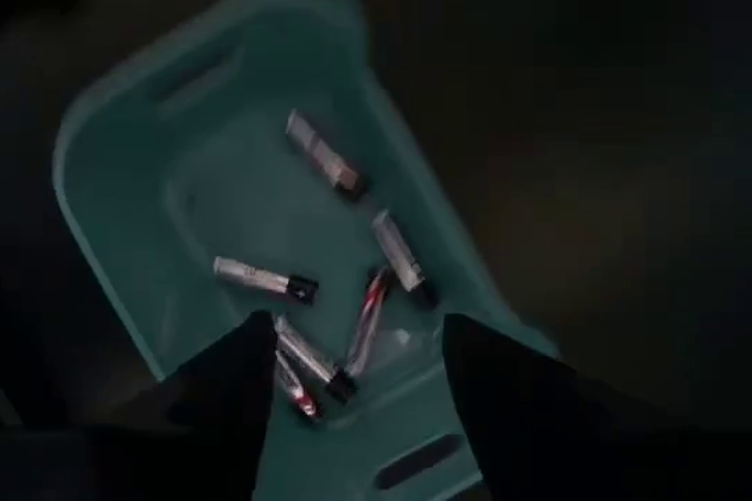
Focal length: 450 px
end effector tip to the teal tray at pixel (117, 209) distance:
9.5 cm.
